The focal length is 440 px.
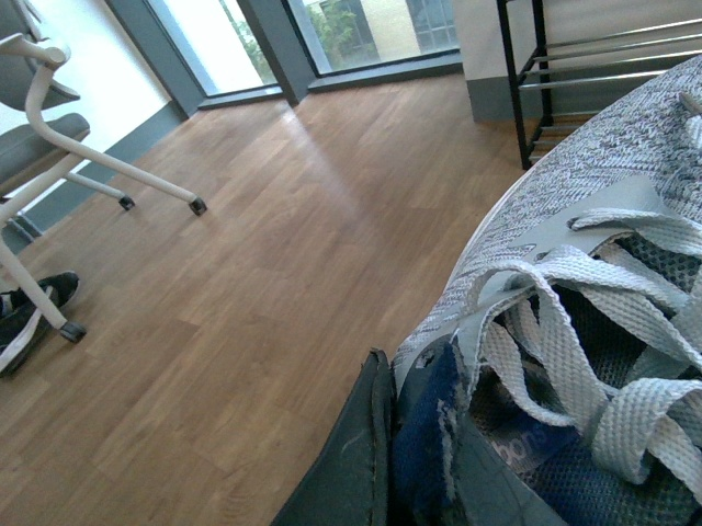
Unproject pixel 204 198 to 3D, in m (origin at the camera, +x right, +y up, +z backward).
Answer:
(-0.511, 0.246, -1.529)

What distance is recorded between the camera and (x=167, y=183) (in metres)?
1.432

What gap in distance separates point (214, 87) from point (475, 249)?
246.0cm

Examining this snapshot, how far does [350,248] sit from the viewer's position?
3.265 feet

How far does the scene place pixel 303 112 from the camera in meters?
1.776

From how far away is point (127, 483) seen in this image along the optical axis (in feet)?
2.511

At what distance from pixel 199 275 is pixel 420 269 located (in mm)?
631

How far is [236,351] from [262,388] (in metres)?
0.134

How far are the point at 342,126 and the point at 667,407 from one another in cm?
152.8

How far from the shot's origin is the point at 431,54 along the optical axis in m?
1.520

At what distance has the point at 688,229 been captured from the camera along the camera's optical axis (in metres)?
0.097

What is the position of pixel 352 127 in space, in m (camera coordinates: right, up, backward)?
(0.007, 0.479, -1.481)

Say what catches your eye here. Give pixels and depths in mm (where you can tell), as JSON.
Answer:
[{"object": "white-legged office chair", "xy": [49, 137], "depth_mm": 1110}, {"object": "black shoe", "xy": [27, 312]}]

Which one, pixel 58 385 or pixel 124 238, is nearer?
pixel 58 385

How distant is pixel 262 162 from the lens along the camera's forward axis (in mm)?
1557

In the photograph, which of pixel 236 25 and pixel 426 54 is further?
pixel 236 25

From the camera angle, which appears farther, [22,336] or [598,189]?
[22,336]

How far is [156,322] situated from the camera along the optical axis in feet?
3.590
